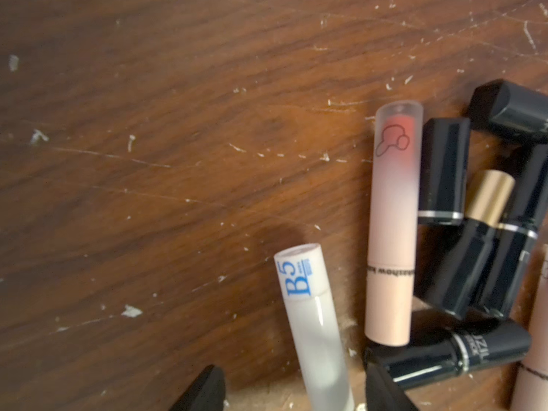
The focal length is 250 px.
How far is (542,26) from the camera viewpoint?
12.9 centimetres

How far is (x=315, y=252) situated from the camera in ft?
0.30

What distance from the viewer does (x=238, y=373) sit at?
0.338 feet

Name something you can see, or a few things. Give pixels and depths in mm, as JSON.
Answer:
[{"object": "white tube", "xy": [315, 347], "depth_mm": 91}]

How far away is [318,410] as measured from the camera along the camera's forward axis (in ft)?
0.30

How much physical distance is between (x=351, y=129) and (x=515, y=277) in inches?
3.78

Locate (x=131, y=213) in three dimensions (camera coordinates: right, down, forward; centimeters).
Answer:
(-5.5, 0.4, 10.1)

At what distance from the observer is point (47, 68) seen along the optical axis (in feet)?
0.33

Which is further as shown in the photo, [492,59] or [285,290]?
[492,59]

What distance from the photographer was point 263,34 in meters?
0.11

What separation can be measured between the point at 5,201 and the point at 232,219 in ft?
0.26

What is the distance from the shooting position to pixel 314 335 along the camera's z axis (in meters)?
0.09

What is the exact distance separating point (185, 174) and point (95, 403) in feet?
0.30

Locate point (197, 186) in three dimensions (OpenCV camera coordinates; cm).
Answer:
(-3.0, -0.6, 10.5)

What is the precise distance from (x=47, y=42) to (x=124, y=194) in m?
0.06

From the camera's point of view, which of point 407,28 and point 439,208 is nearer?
point 439,208

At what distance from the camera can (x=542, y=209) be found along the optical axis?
10.5cm

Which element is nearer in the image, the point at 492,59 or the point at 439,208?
the point at 439,208
